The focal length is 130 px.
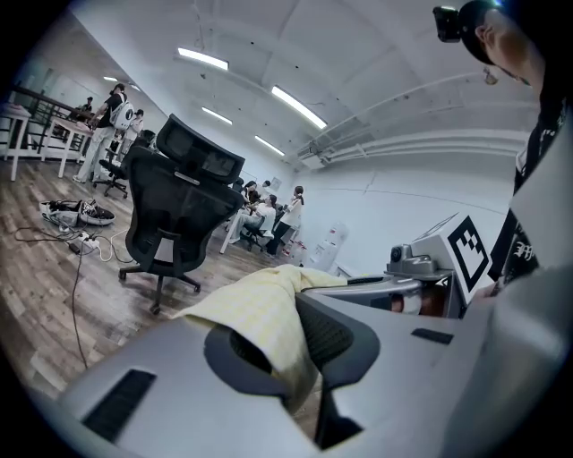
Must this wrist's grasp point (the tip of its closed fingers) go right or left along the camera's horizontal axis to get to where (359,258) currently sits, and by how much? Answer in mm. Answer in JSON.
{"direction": "right", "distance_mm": 1181}

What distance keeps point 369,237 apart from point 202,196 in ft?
7.568

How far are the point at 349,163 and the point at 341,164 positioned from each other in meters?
0.331

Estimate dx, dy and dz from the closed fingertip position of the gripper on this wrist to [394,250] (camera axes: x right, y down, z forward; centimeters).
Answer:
(12.1, -2.8, 2.5)

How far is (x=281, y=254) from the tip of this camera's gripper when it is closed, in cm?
326.0

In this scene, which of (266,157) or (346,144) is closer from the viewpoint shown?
(346,144)

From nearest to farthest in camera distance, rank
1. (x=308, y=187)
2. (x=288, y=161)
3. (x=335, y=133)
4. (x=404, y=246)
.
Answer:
1. (x=404, y=246)
2. (x=335, y=133)
3. (x=308, y=187)
4. (x=288, y=161)

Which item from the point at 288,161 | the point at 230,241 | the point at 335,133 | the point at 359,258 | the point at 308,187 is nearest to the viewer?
the point at 359,258

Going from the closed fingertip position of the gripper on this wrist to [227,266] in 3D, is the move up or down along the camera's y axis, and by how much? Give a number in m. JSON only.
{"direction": "down", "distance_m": 0.437}

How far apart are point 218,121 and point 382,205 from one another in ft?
20.748

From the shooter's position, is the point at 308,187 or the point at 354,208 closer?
the point at 354,208

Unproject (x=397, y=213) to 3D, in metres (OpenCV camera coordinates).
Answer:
(1.718, -0.236, 1.733)

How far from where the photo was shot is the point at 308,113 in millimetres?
2025

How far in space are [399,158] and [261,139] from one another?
4079mm

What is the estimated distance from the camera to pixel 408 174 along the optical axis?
172.7cm

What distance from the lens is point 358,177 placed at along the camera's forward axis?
2.758 metres

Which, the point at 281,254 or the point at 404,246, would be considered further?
the point at 281,254

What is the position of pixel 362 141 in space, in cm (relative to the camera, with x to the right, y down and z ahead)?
(185.1, -213.4, 272.1)

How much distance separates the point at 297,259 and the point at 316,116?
2.872m

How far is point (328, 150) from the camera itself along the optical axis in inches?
129.27

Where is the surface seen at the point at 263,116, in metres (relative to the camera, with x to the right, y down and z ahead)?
(-0.745, -3.657, 3.630)

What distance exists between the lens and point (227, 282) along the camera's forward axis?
134.7cm

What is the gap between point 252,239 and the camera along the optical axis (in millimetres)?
2779

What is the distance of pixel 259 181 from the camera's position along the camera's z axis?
5.382 meters

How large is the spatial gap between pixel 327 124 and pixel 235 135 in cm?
422.7

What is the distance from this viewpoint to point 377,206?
210.4 cm

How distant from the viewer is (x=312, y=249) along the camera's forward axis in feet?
10.225
